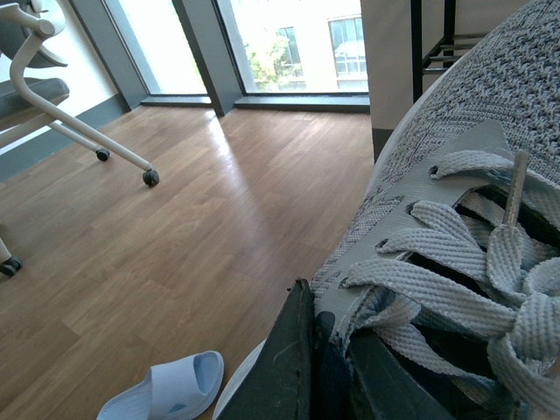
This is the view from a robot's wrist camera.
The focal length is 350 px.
Can you estimate how far the spot at (200, 175) is from the spot at (31, 387)? In mm, please. 811 mm
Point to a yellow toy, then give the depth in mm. I can't see the yellow toy here.
What's the distance between the spot at (91, 168) and the spot at (500, 332)? In mm, please. 1894 mm
how far away is the grey sneaker located at (454, 174) from the camera in this shot
In mm, please. 97 mm
